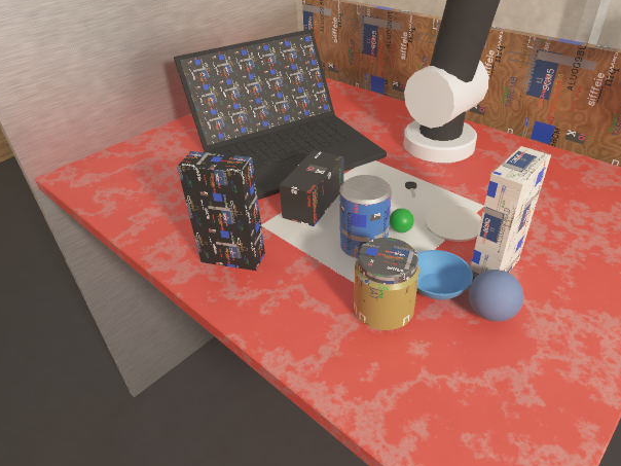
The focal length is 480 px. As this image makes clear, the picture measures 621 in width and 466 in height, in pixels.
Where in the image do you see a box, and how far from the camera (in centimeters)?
(223, 209), 66.0 centimeters

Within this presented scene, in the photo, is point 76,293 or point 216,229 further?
point 76,293

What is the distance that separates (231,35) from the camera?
3.827 feet

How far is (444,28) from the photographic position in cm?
81.8

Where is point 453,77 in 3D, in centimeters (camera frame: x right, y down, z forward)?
(25.5, -27.6, 84.9)

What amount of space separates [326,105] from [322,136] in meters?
0.112

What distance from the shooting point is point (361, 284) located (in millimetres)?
588

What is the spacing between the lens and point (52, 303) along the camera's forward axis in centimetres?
174.9

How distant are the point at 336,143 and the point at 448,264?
0.409m

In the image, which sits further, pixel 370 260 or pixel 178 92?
pixel 178 92

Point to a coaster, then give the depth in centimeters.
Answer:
(452, 222), 78.4 centimeters

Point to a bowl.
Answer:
[442,275]

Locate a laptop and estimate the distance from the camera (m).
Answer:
[268, 107], 1.040 m

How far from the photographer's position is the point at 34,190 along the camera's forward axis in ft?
3.189

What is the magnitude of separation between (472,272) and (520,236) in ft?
0.266

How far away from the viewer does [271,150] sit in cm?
98.4

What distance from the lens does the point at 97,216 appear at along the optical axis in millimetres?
850

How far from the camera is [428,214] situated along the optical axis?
0.804m

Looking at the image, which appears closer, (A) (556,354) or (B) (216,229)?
(A) (556,354)

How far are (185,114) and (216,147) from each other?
21.8 centimetres

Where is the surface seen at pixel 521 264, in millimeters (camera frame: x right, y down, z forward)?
(313, 47, 707)
